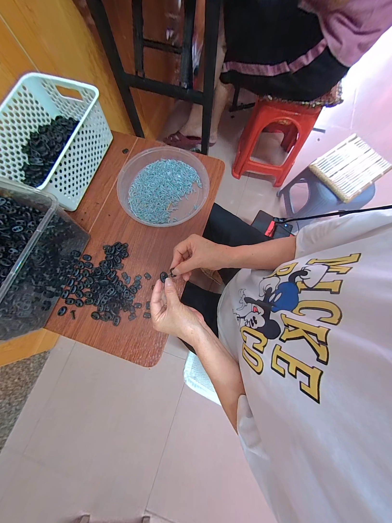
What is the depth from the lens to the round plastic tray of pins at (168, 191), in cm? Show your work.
Opposite edges: (116, 186), (209, 186)
True span across the view ≈ 25.3 cm
Span in pixels = 209 - 116 = 93 px
Focal length ≈ 170 px
Depth = focal length · true span / span in pixels = 170 · 25.3 / 93 = 46.2 cm
